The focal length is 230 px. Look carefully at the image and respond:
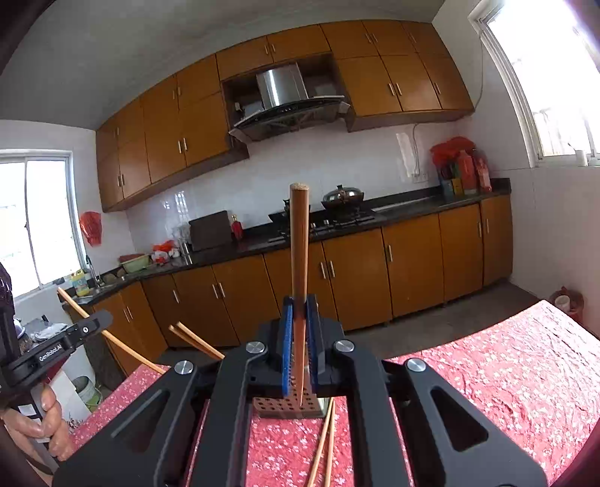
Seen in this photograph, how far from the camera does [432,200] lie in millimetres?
1584

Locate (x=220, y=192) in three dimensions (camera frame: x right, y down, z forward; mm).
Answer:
(-738, -473, 2037)

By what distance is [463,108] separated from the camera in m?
1.326

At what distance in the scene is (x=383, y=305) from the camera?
150.1 centimetres

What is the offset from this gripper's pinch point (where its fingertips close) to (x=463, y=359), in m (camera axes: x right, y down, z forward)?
(0.342, 0.206, 0.219)

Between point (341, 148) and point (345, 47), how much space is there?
0.914 m

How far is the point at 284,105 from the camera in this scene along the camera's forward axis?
1.378m

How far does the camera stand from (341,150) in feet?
6.127

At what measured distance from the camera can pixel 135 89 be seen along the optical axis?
153.4cm

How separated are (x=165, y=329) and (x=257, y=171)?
1653 millimetres

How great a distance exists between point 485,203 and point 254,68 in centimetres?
203.0

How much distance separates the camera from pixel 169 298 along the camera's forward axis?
164.1 cm

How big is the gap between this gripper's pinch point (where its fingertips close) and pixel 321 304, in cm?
146.0

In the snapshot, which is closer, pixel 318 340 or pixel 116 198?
pixel 318 340

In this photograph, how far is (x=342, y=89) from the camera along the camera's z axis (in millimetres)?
1528

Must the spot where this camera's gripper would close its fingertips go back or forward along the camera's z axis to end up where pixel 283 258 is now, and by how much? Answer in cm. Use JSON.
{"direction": "forward", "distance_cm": 135.4}

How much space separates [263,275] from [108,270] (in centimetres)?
175.9

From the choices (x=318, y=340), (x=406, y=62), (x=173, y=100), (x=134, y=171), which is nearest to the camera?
(x=318, y=340)

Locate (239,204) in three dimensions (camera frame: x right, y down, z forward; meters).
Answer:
(-0.546, -0.352, 2.036)

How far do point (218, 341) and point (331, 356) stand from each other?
6.232 ft

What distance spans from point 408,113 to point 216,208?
1.857 m

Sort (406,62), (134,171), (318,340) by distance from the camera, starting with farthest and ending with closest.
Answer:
(134,171) > (406,62) > (318,340)

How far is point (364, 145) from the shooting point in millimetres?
1838

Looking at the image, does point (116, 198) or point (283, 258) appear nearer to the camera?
point (283, 258)

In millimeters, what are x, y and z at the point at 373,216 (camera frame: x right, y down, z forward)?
(517, -188, 1565)

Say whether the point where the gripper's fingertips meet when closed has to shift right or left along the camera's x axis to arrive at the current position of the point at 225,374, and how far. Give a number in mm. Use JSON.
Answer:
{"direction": "left", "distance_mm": 23}
